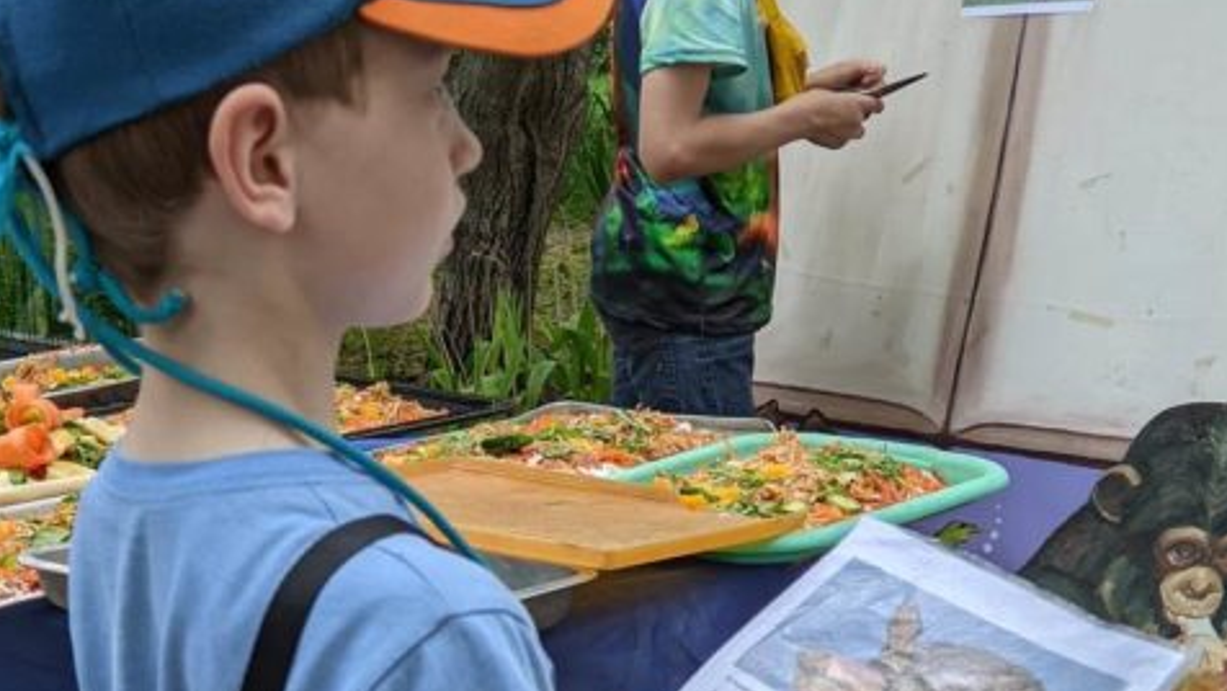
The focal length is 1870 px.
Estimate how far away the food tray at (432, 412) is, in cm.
298.9
